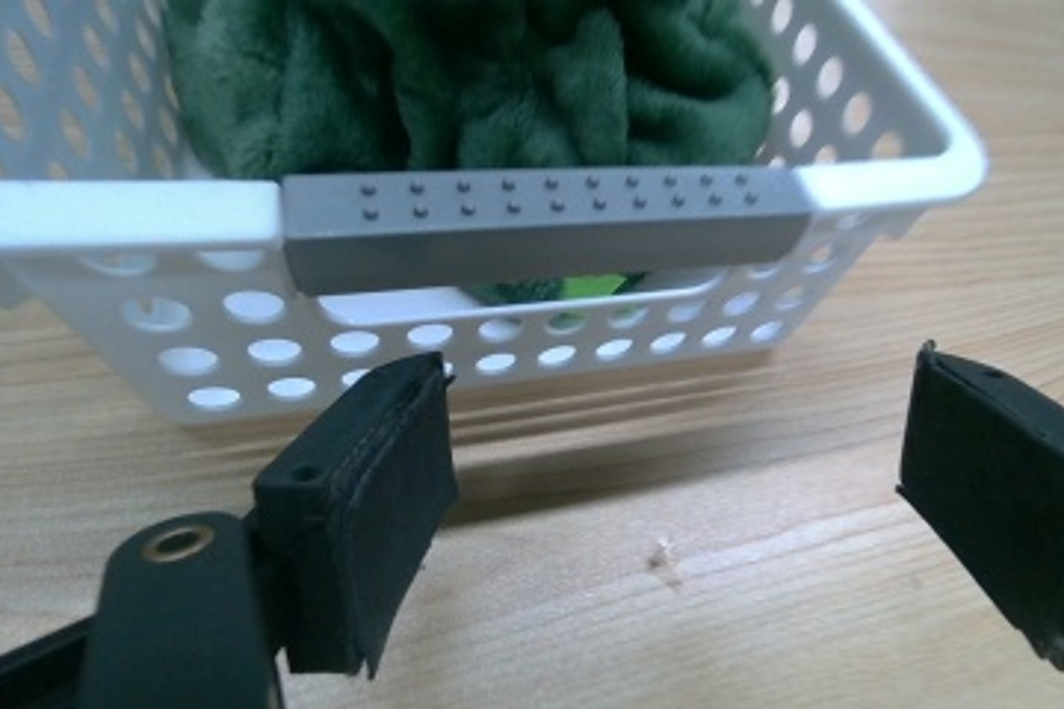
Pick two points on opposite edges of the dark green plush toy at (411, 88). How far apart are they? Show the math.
Actual size ≈ 15.2 cm
Edges: (175, 88), (769, 88)
Size in pixels = 769 - 175 = 594 px
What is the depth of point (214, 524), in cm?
6.3
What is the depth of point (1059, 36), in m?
0.361
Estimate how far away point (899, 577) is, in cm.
15.6
